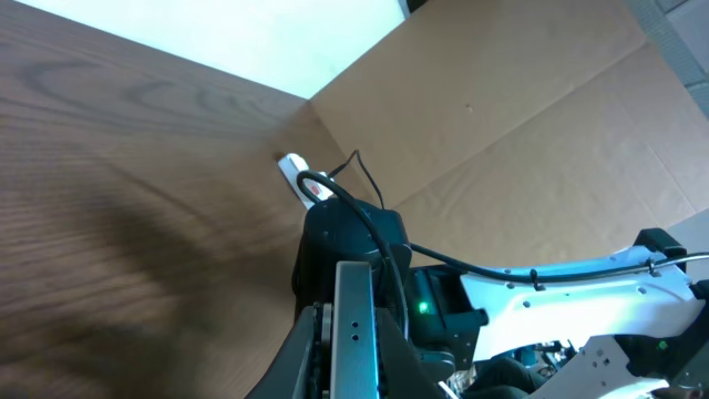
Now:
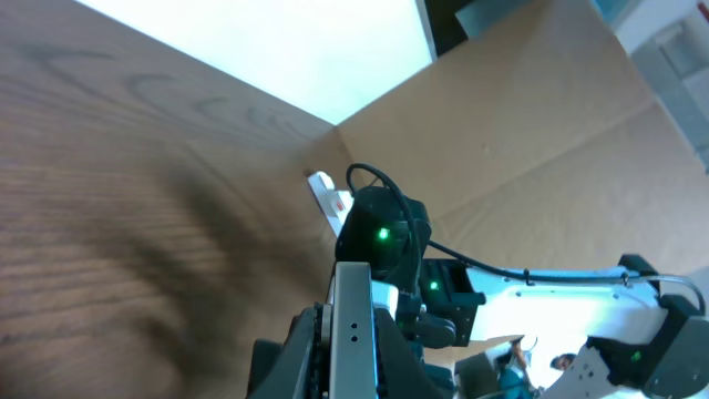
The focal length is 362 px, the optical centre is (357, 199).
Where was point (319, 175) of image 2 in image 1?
[290, 158]
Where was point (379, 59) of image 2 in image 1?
[345, 20]
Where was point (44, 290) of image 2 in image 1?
out of view
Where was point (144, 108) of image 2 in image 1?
[52, 104]
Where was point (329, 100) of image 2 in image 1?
[296, 72]
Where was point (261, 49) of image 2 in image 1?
[204, 20]
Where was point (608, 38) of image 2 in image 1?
out of view
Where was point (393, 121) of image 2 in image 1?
[369, 88]
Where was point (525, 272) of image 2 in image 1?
moved
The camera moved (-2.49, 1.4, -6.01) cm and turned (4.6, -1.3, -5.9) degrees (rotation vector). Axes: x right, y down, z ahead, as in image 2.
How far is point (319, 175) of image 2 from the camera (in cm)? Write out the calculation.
Match in image 1: (290, 158)
Lens distortion: small
With the camera's turn undone = (290, 158) rotated by (-4.6, 1.3, 5.9) degrees = (302, 181)
Shift in x = 302 - 319 = -17 px
Pixels from centre = 302 - 357 = -55 px
Depth = (focal length * move right - pixels from centre * move ahead) / shift = (362 * (-2.49) - (-55) * (-6.01)) / (-17) = (-901.38 - 330.55) / (-17) = -1231.93 / (-17) = 72.5 cm
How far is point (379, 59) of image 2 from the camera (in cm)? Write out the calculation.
Match in image 1: (345, 20)
Lens distortion: small
With the camera's turn undone = (345, 20) rotated by (-4.6, 1.3, 5.9) degrees = (370, 55)
Shift in x = 370 - 379 = -9 px, too small to triangulate
Depth: about 89.5 cm
